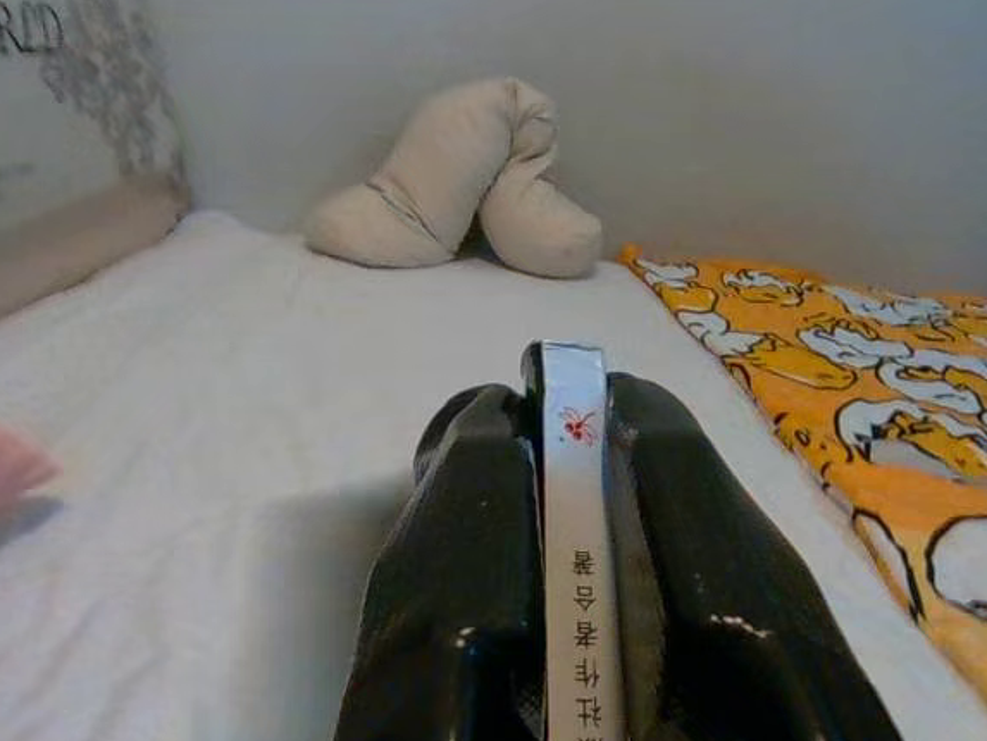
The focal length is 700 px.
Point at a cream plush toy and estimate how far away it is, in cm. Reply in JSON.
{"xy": [472, 154], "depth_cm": 109.6}
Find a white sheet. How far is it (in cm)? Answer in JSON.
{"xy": [231, 393], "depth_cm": 63.9}
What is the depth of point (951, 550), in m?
0.51
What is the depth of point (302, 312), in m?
0.84
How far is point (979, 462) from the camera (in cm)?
65.6
